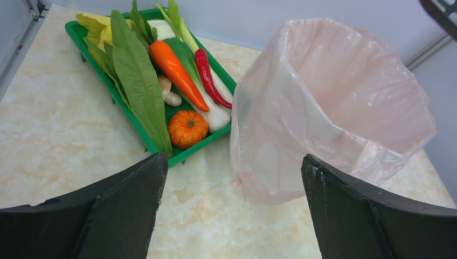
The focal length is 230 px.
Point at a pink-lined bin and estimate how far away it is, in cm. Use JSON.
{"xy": [334, 102], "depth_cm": 40.7}
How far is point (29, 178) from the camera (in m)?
0.36
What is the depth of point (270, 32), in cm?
71.1
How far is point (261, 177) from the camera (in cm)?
31.7
